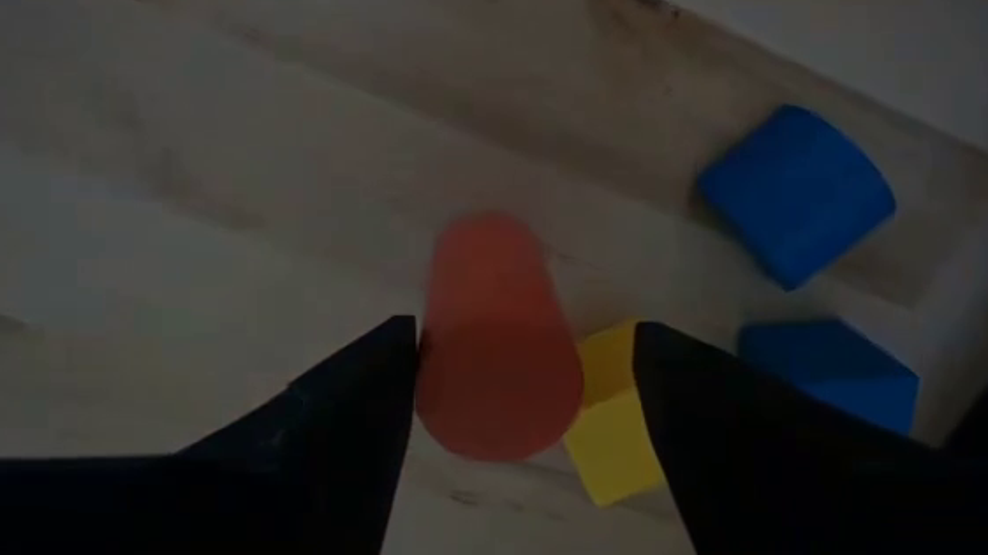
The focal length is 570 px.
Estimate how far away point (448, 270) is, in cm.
13.2
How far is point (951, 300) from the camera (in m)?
0.166
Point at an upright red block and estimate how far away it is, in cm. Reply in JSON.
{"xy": [495, 335], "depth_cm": 10.4}
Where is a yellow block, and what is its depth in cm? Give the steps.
Position in the image: (615, 423)
Edges: (591, 335), (621, 500)
Span in pixels = √((621 − 591)² + (500 − 335)²) = 168 px
Physical span ≈ 4.4 cm
Depth = focal length × physical span / span in pixels = 570 × 4.4 / 168 = 14.9 cm
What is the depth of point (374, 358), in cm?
8.5
